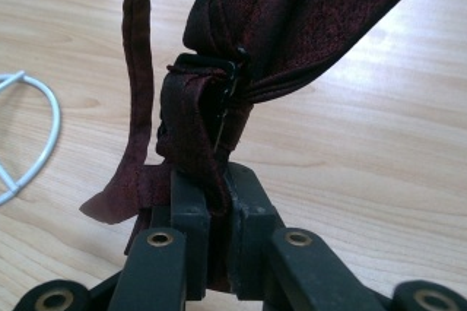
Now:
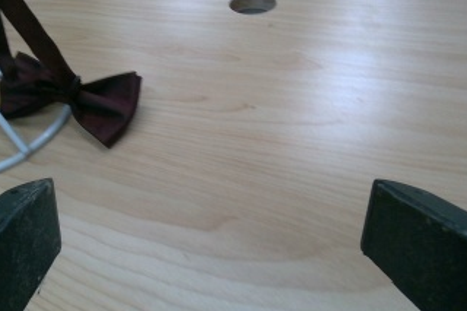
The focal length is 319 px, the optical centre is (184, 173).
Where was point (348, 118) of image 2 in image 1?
[334, 160]
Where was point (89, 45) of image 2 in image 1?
[75, 50]
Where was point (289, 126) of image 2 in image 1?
[274, 167]
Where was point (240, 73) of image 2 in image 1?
hidden
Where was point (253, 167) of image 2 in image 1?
hidden
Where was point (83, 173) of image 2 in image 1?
[71, 213]
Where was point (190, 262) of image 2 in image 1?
out of view
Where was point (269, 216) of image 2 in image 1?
hidden
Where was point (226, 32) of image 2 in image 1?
hidden
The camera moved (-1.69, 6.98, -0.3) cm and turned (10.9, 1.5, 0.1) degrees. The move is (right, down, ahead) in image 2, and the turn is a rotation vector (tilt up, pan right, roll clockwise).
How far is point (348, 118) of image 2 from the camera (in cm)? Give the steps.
Same point in image 1: (334, 160)
Lens distortion: small
Corrected for the turn = (334, 160) rotated by (-10.9, -1.5, -0.1) degrees = (325, 221)
Parallax in y = 221 - 118 = 103 px
Pixels from centre = 221 - 173 = 48 px
Depth = (focal length · move down - pixels from centre · move ahead) / parallax = (319 · 6.98 - 48 · (-0.3)) / 103 = (2226.62 - (-14.4)) / 103 = 2241.02 / 103 = 21.8 cm
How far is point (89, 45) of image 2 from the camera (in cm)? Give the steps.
Same point in image 1: (75, 50)
Lens distortion: small
Corrected for the turn = (75, 50) rotated by (-10.9, -1.5, -0.1) degrees = (71, 115)
Parallax in y = 115 - 45 = 70 px
Pixels from centre = 115 - 173 = -58 px
Depth = (focal length · move down - pixels from centre · move ahead) / parallax = (319 · 6.98 - (-58) · (-0.3)) / 70 = (2226.62 - 17.4) / 70 = 2209.22 / 70 = 31.6 cm
